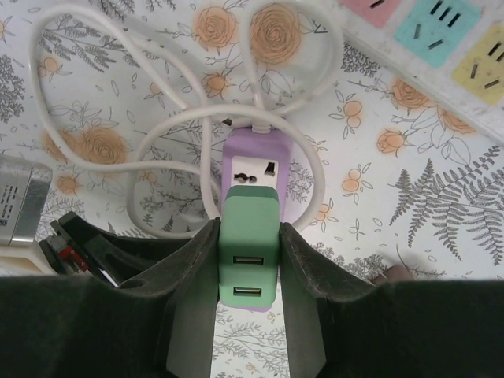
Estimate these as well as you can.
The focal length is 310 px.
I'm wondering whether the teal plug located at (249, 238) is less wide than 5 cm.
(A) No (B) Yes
B
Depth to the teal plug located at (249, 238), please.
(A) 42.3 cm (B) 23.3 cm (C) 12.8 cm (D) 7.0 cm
C
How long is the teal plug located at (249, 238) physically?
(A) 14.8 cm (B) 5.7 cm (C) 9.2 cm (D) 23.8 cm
B
